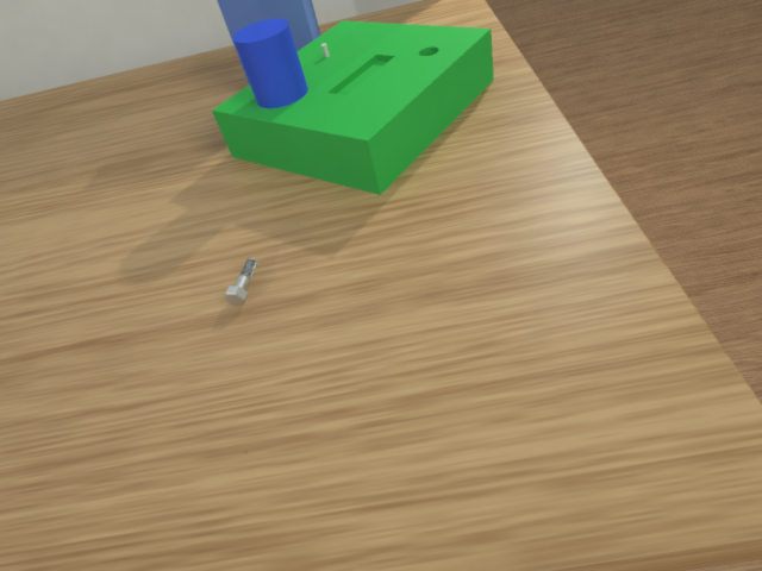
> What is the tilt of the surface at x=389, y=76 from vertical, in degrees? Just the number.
90
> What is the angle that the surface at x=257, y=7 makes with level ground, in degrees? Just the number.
90
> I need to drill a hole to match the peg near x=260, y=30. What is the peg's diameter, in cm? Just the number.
4.5
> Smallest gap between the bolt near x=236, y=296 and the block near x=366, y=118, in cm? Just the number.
10.0
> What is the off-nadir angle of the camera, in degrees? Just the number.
46
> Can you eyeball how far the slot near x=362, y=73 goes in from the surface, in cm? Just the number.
0.6
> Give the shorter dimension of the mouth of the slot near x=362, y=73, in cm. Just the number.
2.0
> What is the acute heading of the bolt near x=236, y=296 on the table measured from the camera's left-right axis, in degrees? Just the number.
81
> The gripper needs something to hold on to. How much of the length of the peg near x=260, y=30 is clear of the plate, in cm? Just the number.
5.3
